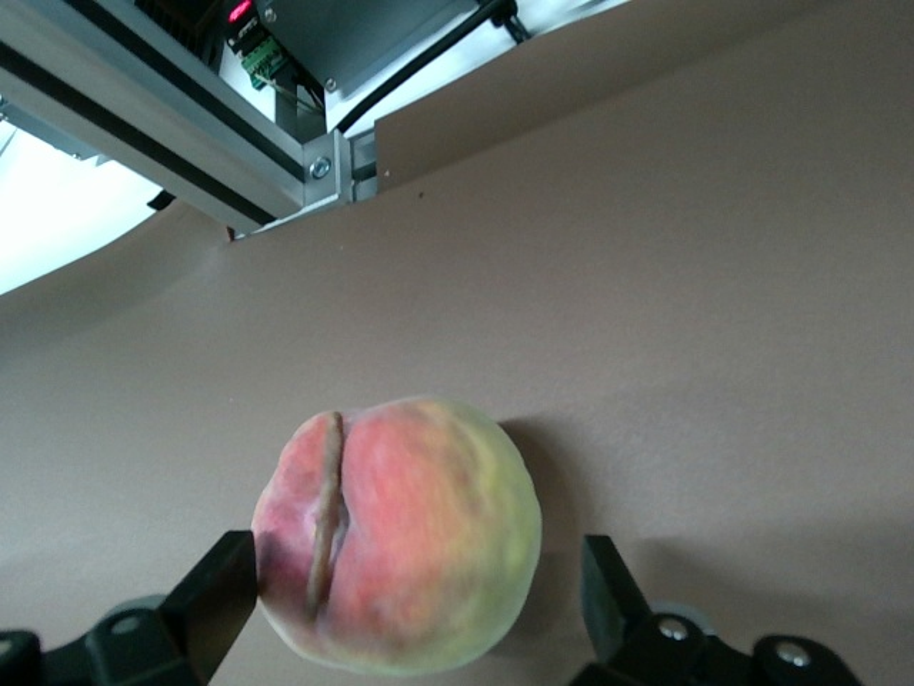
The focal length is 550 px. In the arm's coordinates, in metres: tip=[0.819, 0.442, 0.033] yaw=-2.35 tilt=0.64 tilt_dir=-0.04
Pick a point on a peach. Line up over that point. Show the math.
Peach: at (400, 558)
Where the gripper would land: (424, 546)
Offset right in the image ≈ 0.011 m, after correcting for the viewing angle (in raw pixels, the point is left of the landing spot)
Offset up in the image ≈ -0.002 m
Image right, in the arm's axes = (cos(yaw), sin(yaw)) = (cos(-2.35), sin(-2.35)) = (-0.703, -0.711)
Image up, in the arm's axes = (-sin(yaw), cos(yaw)) = (0.711, -0.703)
Move = offset right · image right + offset up · image up = 0.011 · (-0.703, -0.711) + (-0.002) · (0.711, -0.703) = (-0.009, -0.006) m
New position = tip + move = (0.819, 0.442) + (-0.009, -0.006) = (0.810, 0.436) m
Length of the move = √((-0.009)² + (-0.006)²) = 0.011 m
Lined up before moving (within 0.02 m)? 0.011 < 0.02, so yes
